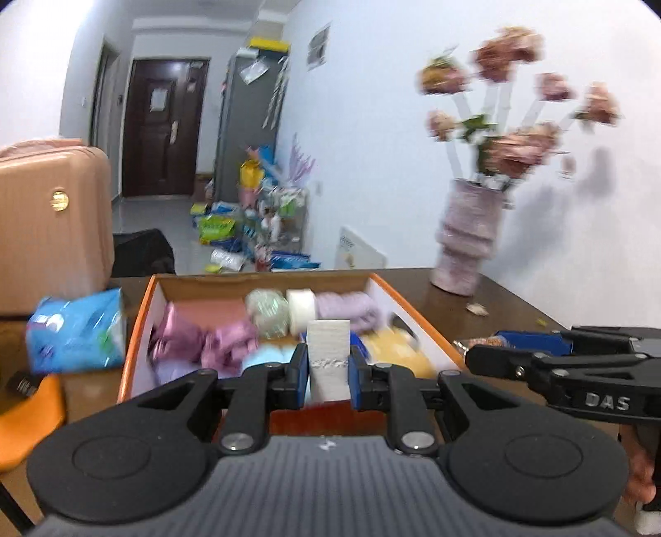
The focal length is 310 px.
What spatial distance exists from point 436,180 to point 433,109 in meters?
0.274

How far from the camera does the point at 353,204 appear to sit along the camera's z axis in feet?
4.959

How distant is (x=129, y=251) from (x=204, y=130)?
3734 millimetres

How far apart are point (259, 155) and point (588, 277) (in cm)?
243.6

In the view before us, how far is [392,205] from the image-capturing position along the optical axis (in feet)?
4.023

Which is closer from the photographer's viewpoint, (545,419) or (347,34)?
(545,419)

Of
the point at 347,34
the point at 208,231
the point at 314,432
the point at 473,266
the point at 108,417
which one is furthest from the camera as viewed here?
the point at 208,231

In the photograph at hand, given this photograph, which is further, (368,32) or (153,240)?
(368,32)

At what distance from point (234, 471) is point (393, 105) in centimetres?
137.8

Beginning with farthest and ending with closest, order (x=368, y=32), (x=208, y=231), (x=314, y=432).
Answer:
(x=208, y=231) > (x=368, y=32) > (x=314, y=432)

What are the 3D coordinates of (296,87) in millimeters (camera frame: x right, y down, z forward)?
(-272, -1571, 2226)

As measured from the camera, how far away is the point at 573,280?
0.548 meters

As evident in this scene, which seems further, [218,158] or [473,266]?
[218,158]

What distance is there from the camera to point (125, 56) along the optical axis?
8.637 feet

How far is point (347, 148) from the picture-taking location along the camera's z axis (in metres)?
1.544

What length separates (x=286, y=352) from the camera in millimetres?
327

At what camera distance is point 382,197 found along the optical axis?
1.288 meters

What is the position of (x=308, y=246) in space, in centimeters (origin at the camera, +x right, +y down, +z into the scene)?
(-13.9, -19.2, 203.8)

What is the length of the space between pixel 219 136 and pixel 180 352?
2.886m

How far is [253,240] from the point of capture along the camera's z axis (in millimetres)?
2367

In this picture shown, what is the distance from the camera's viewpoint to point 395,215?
1.212 metres

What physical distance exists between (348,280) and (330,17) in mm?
2153

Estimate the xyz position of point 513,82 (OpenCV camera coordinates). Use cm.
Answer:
(51.1, -53.4, 61.6)
